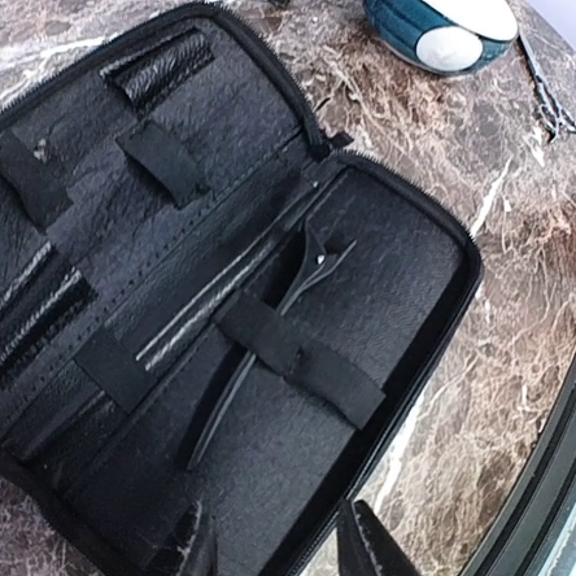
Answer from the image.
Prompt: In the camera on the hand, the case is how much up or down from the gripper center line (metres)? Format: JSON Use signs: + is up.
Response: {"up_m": 0.007}

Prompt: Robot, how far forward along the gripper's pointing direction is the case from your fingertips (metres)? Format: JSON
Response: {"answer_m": 0.093}

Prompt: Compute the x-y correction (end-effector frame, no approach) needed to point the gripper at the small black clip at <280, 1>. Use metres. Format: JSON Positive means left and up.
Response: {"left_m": -0.005, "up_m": 0.158}

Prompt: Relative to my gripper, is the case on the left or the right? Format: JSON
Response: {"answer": "left"}

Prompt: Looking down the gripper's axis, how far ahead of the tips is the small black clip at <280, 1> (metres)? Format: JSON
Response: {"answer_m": 0.256}

